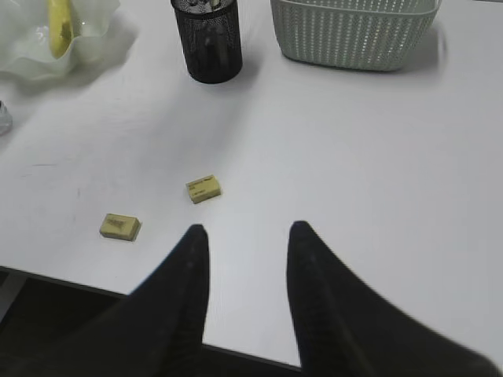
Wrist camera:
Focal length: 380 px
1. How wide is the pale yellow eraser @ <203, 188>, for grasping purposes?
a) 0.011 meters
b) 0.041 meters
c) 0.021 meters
c)
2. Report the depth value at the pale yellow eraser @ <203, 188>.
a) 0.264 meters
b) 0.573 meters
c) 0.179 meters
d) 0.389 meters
d)
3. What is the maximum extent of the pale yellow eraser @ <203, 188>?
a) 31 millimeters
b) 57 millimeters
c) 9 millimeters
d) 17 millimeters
a)
